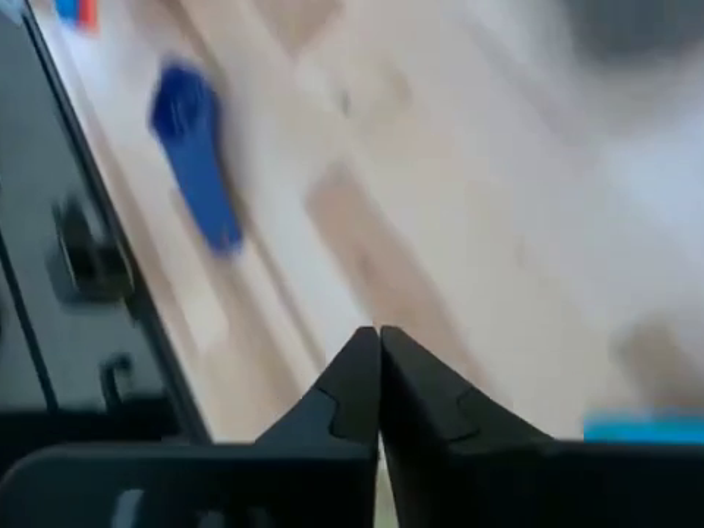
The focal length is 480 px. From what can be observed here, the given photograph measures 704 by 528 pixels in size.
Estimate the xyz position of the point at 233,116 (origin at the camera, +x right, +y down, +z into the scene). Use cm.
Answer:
(-7.9, -9.8, 31.5)

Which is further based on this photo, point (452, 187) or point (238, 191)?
point (238, 191)

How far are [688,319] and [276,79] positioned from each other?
0.252 meters

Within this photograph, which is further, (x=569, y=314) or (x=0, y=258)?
(x=0, y=258)

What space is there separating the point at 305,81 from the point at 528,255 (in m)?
0.167

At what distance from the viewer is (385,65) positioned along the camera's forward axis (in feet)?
0.864

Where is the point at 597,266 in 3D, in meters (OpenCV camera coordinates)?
(0.106, 0.001, 0.209)

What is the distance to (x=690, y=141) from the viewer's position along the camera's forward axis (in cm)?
19.6

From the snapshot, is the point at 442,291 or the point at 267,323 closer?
the point at 442,291

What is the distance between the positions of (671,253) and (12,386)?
7.739 feet

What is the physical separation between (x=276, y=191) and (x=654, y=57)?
0.657ft

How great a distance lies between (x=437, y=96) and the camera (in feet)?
0.814

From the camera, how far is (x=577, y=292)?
212 millimetres

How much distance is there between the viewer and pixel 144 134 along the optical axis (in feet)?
1.175

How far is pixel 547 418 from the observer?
21.4 cm

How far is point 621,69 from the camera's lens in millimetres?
209

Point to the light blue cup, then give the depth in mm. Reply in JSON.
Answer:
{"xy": [685, 430], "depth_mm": 187}

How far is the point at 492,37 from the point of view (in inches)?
9.29
